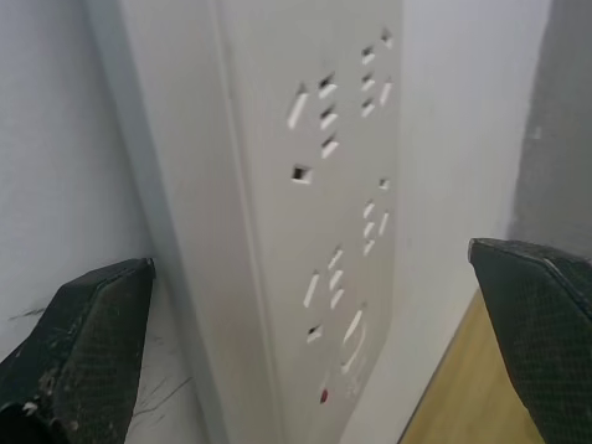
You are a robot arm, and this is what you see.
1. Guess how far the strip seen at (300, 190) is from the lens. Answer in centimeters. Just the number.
9.9
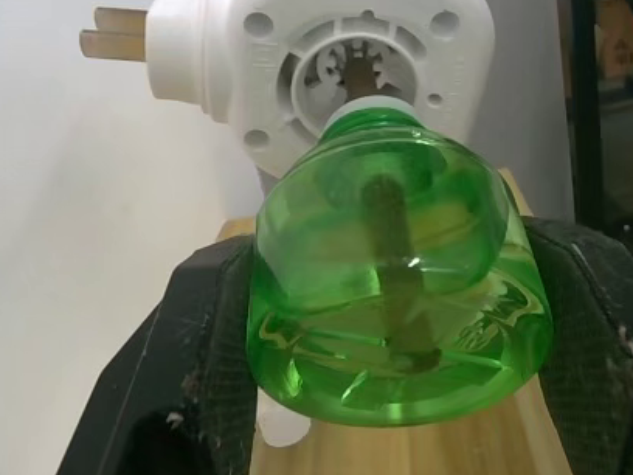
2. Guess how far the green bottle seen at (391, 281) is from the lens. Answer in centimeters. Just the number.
8.2
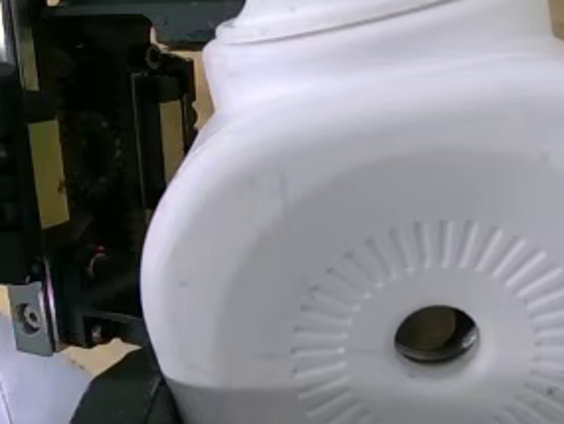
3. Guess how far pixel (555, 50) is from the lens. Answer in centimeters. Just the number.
7.1
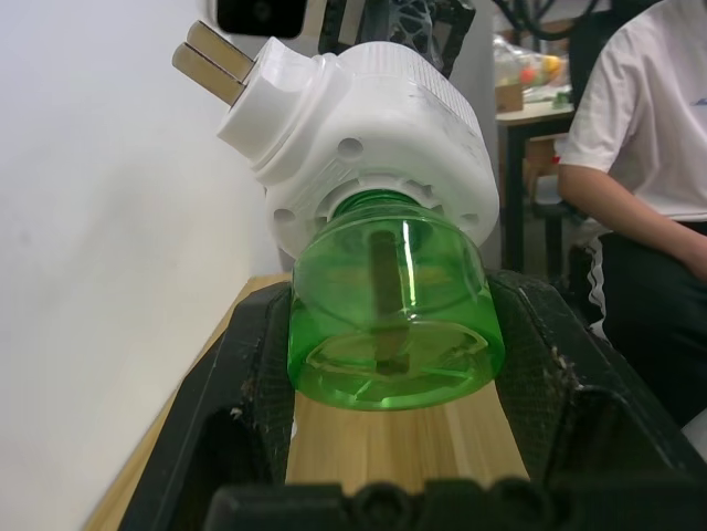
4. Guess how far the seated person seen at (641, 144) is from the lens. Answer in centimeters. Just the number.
89.0
